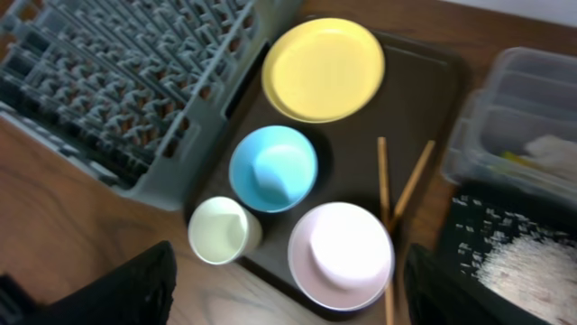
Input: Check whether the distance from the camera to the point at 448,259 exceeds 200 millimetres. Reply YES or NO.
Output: YES.
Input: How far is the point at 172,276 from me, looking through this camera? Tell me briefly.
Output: Maybe 92 millimetres.
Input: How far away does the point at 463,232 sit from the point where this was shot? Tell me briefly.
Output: Maybe 358 millimetres.
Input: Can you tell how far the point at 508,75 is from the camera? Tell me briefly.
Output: Roughly 339 millimetres.
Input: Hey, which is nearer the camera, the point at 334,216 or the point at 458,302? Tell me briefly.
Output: The point at 458,302.
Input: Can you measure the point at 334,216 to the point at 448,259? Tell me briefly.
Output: 147 millimetres or so.
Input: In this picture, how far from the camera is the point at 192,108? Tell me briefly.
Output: Looks like 399 millimetres.
